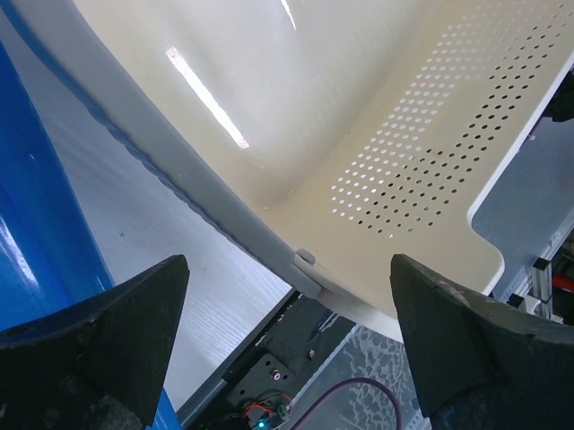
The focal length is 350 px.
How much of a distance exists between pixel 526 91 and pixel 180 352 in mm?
363

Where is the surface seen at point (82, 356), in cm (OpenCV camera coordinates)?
(-4.5, 3.0, 7.4)

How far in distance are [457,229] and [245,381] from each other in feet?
0.922

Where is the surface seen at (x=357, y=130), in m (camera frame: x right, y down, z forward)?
(0.065, -0.084, 0.348)

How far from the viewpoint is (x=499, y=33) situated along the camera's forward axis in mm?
307

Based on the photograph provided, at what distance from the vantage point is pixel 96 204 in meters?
0.247

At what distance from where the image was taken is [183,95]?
258 mm

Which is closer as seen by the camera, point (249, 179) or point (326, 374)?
point (249, 179)

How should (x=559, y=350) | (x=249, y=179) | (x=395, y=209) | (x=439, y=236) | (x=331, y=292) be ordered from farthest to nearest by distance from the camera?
(x=249, y=179)
(x=395, y=209)
(x=439, y=236)
(x=331, y=292)
(x=559, y=350)

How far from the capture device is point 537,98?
9.88 inches

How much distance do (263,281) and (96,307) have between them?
273mm

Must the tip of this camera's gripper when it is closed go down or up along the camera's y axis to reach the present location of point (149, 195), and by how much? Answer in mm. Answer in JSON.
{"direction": "up", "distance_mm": 33}

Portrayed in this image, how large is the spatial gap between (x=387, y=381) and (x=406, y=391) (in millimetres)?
82

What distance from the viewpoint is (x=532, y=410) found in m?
0.064

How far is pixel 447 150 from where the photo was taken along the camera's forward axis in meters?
0.269

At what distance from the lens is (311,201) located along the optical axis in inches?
12.49

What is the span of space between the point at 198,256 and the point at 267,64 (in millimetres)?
174

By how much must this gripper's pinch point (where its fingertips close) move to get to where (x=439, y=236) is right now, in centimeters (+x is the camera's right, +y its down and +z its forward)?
(9.9, -0.5, 8.0)

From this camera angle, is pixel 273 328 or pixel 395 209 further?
pixel 273 328

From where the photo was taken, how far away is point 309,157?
343 millimetres

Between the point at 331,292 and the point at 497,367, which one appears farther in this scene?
the point at 331,292

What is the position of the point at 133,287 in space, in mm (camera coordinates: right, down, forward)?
(-47, 22, 103)

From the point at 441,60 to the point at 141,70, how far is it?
0.268 m

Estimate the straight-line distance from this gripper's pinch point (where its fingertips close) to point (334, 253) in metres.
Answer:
0.113

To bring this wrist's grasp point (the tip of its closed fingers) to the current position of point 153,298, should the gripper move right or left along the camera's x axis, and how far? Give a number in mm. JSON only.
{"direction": "left", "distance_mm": 42}

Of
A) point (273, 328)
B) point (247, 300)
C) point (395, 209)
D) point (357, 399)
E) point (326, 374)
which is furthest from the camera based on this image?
point (357, 399)

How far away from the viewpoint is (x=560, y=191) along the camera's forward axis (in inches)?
30.23
